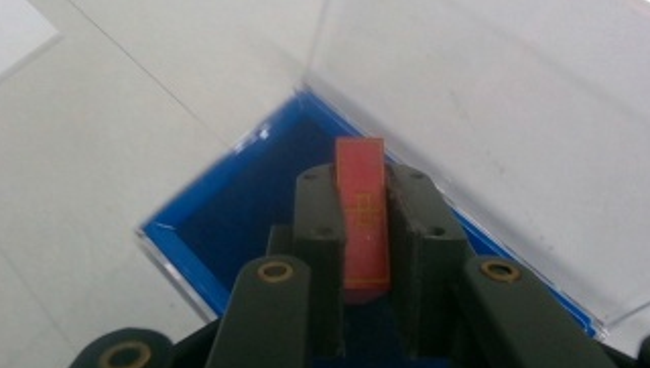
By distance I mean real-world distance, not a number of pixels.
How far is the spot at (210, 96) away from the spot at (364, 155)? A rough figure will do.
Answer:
The spot at (210, 96) and the spot at (364, 155) are 12 cm apart.
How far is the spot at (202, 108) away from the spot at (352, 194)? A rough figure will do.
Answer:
The spot at (202, 108) and the spot at (352, 194) are 12 cm apart.
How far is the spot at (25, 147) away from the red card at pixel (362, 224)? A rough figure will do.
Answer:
The spot at (25, 147) and the red card at pixel (362, 224) are 17 cm apart.
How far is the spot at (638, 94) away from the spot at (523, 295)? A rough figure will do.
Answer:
The spot at (638, 94) and the spot at (523, 295) are 18 cm apart.
